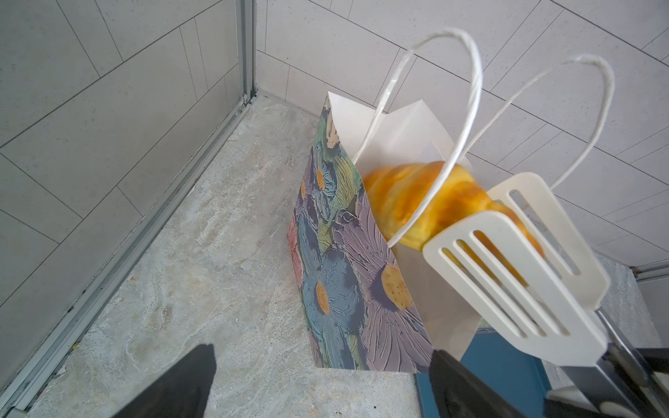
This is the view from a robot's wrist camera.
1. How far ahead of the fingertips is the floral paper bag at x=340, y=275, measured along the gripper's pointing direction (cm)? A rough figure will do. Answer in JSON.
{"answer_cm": 10}
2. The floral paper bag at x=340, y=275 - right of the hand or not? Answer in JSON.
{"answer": true}
